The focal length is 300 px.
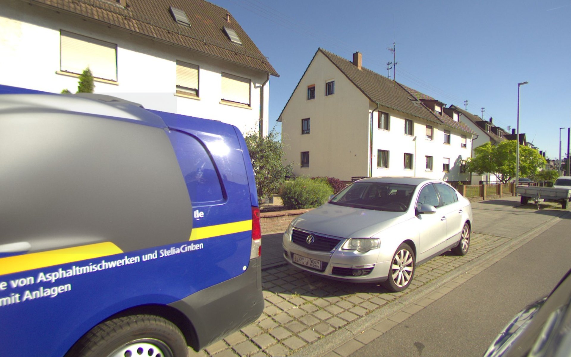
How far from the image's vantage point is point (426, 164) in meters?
26.1

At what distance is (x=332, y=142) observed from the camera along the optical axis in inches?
889

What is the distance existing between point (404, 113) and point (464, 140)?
47.1 ft

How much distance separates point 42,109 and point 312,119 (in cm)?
2338

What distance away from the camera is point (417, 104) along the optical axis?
26518 mm

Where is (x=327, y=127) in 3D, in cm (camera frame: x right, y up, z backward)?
(356, 356, -2298)

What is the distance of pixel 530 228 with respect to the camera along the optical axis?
8.59 m

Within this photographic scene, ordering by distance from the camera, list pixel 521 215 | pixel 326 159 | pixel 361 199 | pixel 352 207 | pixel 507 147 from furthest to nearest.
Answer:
pixel 507 147
pixel 326 159
pixel 521 215
pixel 361 199
pixel 352 207

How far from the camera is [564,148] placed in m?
42.7

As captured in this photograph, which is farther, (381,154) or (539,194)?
(381,154)

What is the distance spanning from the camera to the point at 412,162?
81.3 ft

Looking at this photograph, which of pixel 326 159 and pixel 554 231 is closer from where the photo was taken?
pixel 554 231

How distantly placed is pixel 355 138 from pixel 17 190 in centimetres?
2091

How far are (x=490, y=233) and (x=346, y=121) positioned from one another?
583 inches

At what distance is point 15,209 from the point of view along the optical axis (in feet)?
4.36

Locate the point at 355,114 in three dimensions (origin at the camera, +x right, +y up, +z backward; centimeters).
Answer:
(527, 418, -2103)

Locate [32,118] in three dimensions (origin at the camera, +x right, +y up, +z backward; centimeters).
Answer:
(-121, 26, -143)

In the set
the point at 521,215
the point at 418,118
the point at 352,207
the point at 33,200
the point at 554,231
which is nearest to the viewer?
the point at 33,200

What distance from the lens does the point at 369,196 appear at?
6.05 m

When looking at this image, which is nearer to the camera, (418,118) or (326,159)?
(326,159)

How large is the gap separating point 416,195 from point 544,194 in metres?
15.7

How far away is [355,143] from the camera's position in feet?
69.1

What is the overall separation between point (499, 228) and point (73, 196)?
10146 millimetres
